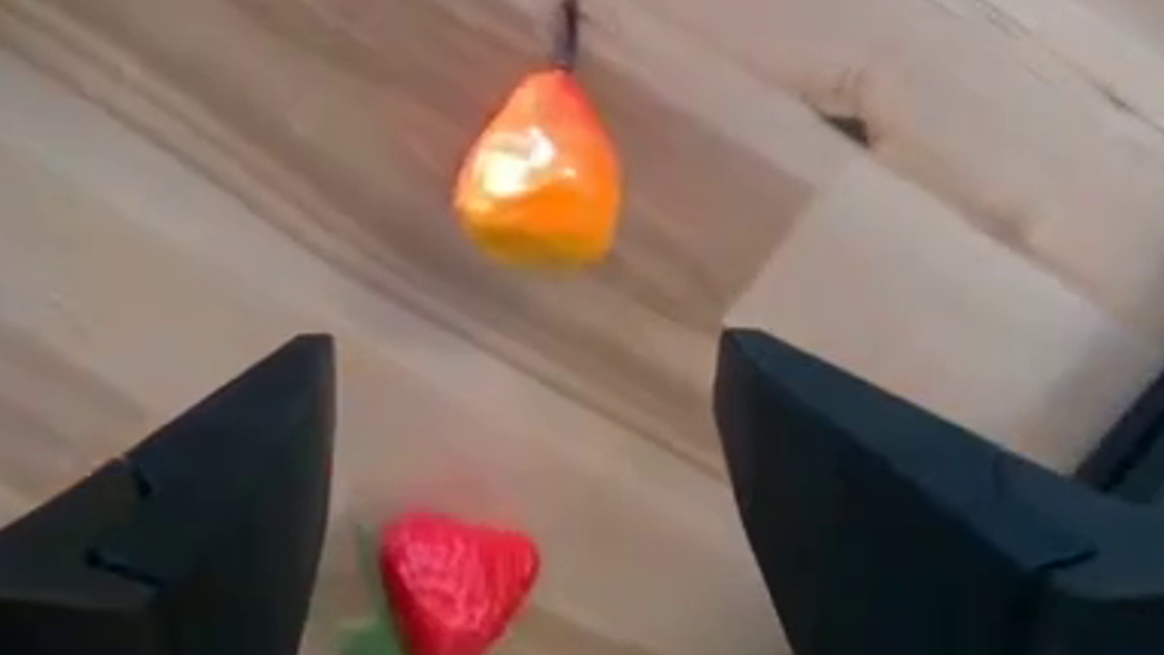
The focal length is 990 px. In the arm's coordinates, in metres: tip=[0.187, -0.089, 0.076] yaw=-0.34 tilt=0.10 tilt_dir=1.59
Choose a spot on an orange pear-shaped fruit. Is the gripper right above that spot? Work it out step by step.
Orange pear-shaped fruit: at (541, 174)
Going straight down, the gripper lands at: (527, 204)
Gap right in the image ~ 0.003 m
Gap up in the image ~ 0.004 m
Image right, in the arm's axes = (cos(yaw), sin(yaw)) = (cos(-0.34), sin(-0.34)) = (0.943, -0.333)
Image up, in the arm's axes = (-sin(yaw), cos(yaw)) = (0.333, 0.943)
Move = gap right * image right + gap up * image up = 0.003 * (0.943, -0.333) + 0.004 * (0.333, 0.943) = (0.004, 0.003) m
Goal = tip + move = (0.187, -0.089) + (0.004, 0.003) = (0.191, -0.086) m
Distance to move = sqrt(0.004**2 + 0.003**2) = 0.005 m
Lined up (within 0.02 m)? 0.005 < 0.02, so yes
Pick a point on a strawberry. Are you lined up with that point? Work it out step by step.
Strawberry: at (456, 583)
Going straight down, the gripper lands at: (527, 204)
Gap right in the image ~ -0.012 m
Gap up in the image ~ -0.083 m
Image right, in the arm's axes = (cos(yaw), sin(yaw)) = (cos(-0.34), sin(-0.34)) = (0.943, -0.333)
Image up, in the arm's axes = (-sin(yaw), cos(yaw)) = (0.333, 0.943)
Move = gap right * image right + gap up * image up = -0.012 * (0.943, -0.333) + (-0.083) * (0.333, 0.943) = (-0.039, -0.074) m
Goal = tip + move = (0.187, -0.089) + (-0.039, -0.074) = (0.148, -0.163) m
Distance to move = sqrt((-0.039)**2 + (-0.074)**2) = 0.084 m
Lined up (within 0.02 m)? 0.084 >= 0.02, so no
